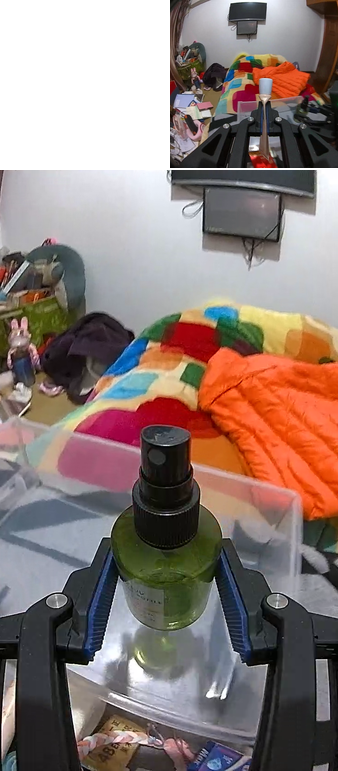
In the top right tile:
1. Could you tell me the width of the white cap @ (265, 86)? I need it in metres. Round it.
I'd put it at 0.02 metres.
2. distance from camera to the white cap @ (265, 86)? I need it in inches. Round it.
About 5 inches.
